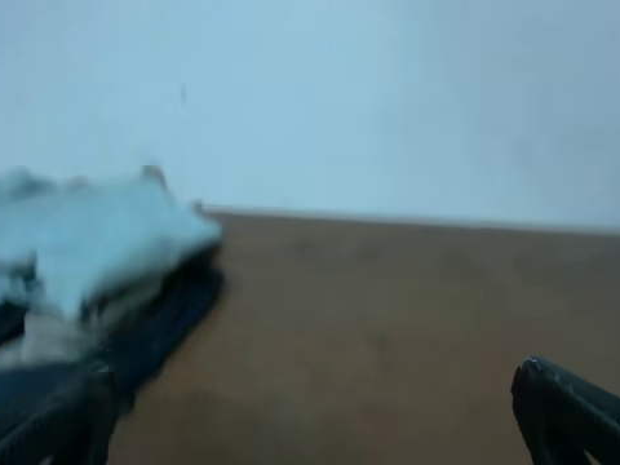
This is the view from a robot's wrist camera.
depth of the spot at [358, 333] (centimetres): 39.4
the spot at [465, 202] z-depth (centimetres): 61.3
proximity winner the spot at [514, 335] vs the spot at [598, 110]: spot at [514, 335]
farther of the spot at [611, 23] and the spot at [271, 370]: spot at [611, 23]
distance camera to the spot at [131, 65] (centimetres): 55.8
